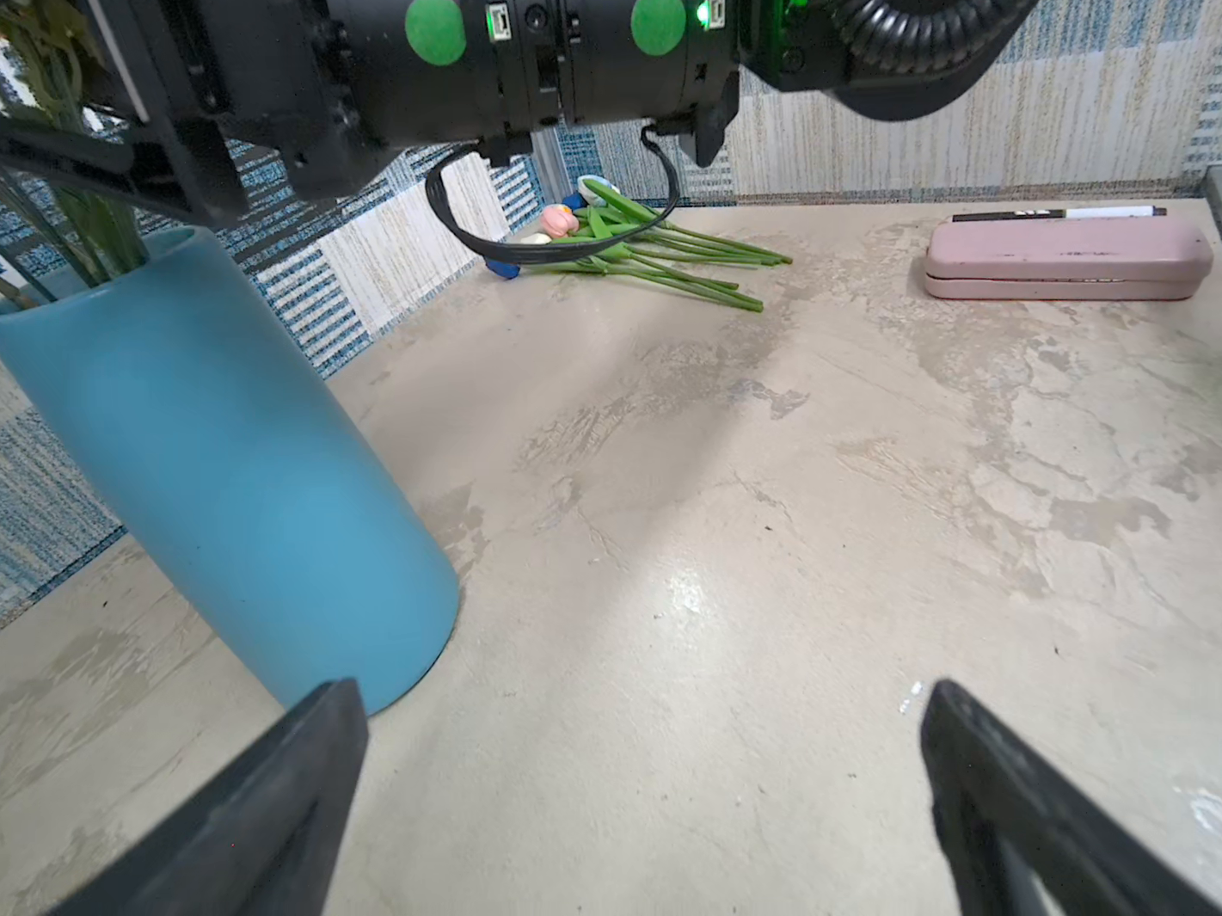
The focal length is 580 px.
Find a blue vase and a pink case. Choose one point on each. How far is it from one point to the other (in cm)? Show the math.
Blue vase: at (166, 376), depth ≈ 19.9 cm
Pink case: at (1066, 258), depth ≈ 40.5 cm
Difference across the image ≈ 47.1 cm
Depth difference = 40.5 - 19.9 = 20.6 cm
Distance = √(difference across the image² + depth difference²) = √(47.1² + 20.6²) = 51.4 cm
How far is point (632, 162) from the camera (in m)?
0.80
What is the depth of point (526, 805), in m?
0.24
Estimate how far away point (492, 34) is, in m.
0.15
